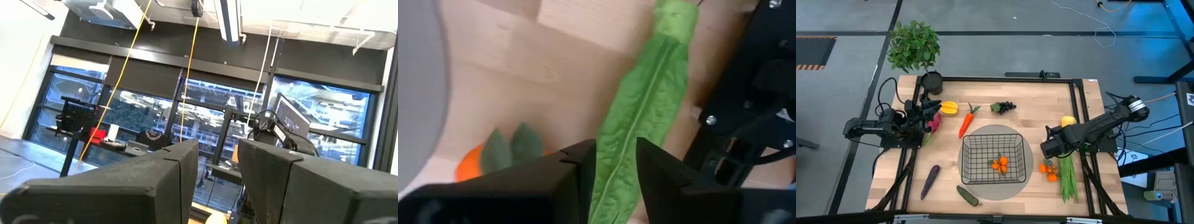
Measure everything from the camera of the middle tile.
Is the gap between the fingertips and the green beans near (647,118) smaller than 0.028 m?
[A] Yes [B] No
[B] No
